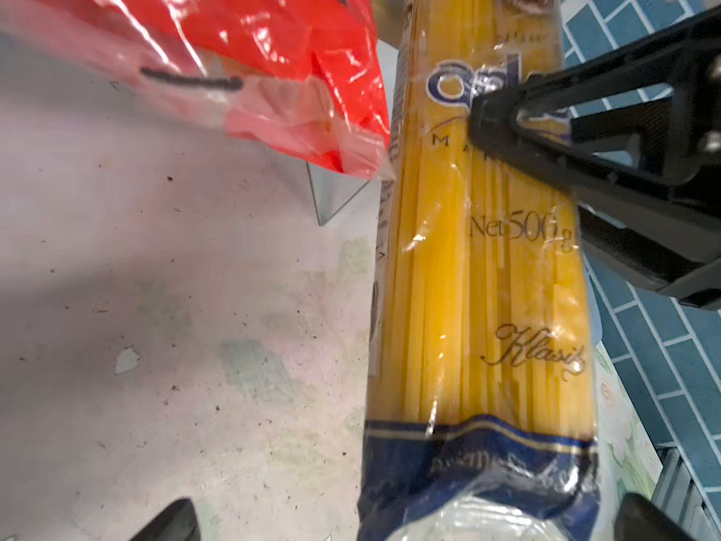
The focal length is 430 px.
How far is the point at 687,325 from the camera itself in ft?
1.754

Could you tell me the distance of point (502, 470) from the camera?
10.6cm

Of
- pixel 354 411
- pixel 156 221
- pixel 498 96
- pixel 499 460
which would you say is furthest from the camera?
pixel 354 411

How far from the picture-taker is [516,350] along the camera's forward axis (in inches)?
4.52

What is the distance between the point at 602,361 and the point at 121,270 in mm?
545

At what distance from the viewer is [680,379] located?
55.2cm

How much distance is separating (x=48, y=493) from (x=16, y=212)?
11.9cm

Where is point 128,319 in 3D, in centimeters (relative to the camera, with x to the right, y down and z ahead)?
(-11.4, 2.3, 23.2)

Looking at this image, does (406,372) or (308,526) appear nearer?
(406,372)

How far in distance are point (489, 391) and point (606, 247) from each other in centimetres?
6.5

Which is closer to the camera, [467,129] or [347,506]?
[467,129]

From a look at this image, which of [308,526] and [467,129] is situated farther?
[308,526]

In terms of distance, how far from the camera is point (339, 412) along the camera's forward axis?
0.280 meters

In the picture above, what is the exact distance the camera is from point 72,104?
0.256 metres

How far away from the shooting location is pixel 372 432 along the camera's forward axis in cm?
12.2

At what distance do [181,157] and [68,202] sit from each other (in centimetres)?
6.8

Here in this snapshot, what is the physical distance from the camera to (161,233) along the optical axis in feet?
0.846

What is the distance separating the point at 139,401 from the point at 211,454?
4.2cm

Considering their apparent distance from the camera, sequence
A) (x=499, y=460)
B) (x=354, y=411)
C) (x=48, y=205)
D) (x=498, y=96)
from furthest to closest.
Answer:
(x=354, y=411), (x=48, y=205), (x=498, y=96), (x=499, y=460)

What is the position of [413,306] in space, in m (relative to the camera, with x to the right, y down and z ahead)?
(0.016, 0.010, 0.122)

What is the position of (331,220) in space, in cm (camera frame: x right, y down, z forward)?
(-2.0, -3.5, 33.6)

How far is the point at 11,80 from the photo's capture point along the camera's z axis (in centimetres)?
24.3

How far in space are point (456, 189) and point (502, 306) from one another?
0.037 meters
